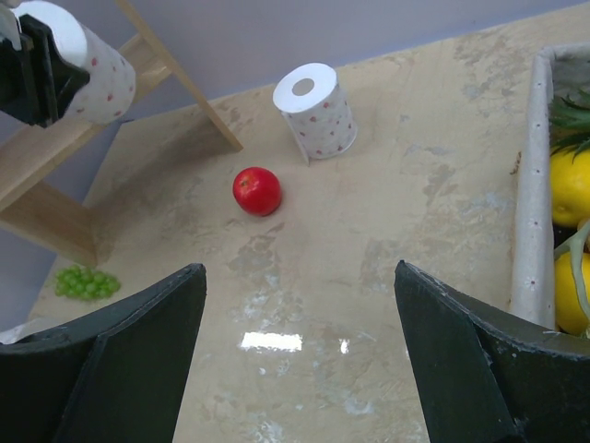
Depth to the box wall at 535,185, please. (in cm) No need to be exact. 28 centimetres
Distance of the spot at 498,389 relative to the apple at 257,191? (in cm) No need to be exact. 52 centimetres
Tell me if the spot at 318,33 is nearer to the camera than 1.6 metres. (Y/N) Y
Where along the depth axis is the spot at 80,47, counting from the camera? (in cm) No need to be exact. 40 centimetres
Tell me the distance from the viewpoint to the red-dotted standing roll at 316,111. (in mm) 540 millimetres
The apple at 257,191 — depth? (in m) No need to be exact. 0.57 metres
